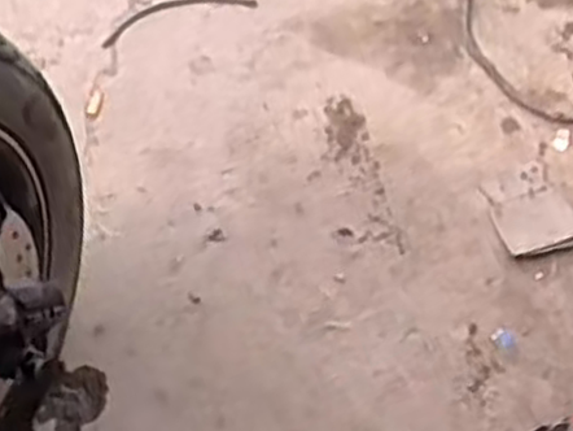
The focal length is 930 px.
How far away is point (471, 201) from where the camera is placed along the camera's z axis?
0.84 m

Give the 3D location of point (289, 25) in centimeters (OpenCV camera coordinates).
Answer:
(0.3, -18.6, 92.7)

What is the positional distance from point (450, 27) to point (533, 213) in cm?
21.0

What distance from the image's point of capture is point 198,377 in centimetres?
77.4

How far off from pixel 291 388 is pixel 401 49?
35.3 centimetres

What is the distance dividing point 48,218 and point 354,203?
0.925ft

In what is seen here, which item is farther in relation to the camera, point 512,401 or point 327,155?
point 327,155

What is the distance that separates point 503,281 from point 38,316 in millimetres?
412

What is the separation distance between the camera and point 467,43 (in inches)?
35.78

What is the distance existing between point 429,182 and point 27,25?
16.82 inches

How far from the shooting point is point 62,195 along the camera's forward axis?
700mm

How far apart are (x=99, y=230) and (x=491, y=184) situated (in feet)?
1.17

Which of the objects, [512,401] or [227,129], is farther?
[227,129]

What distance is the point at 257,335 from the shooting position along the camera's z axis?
792 millimetres

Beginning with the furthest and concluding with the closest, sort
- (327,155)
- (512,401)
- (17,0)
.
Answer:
(17,0) → (327,155) → (512,401)

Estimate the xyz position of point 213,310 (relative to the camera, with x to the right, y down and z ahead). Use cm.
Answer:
(-6.3, 8.2, 80.0)

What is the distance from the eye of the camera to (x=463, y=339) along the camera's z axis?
79.3 centimetres

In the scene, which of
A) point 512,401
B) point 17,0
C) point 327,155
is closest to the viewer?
point 512,401

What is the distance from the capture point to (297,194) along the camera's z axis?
852 millimetres

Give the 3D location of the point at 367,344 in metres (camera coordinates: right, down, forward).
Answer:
(0.069, 0.110, 0.790)

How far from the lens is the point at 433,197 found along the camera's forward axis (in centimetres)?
84.7

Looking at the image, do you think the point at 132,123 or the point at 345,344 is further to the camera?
the point at 132,123

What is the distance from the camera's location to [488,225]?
32.65 inches
